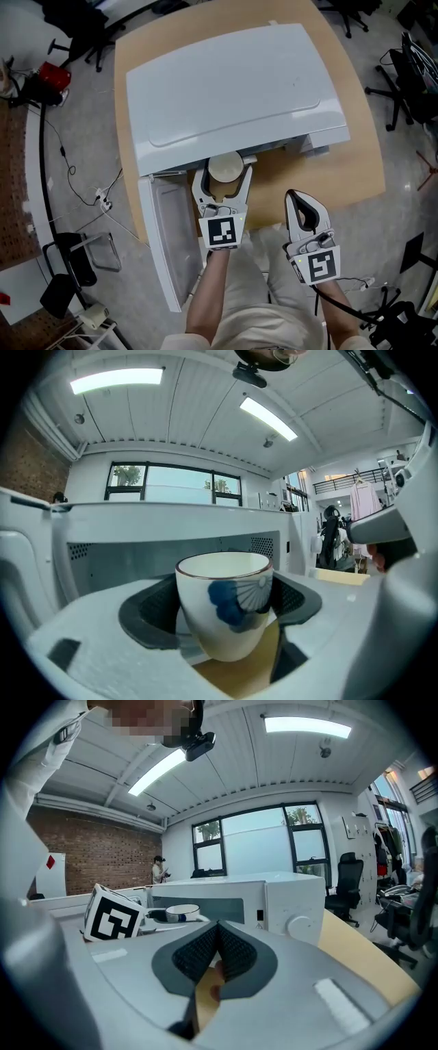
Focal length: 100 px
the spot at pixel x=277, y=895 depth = 0.147 m
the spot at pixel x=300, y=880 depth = 0.132 m
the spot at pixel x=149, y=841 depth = 2.807 m
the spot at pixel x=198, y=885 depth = 0.228 m
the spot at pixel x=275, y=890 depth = 0.148 m
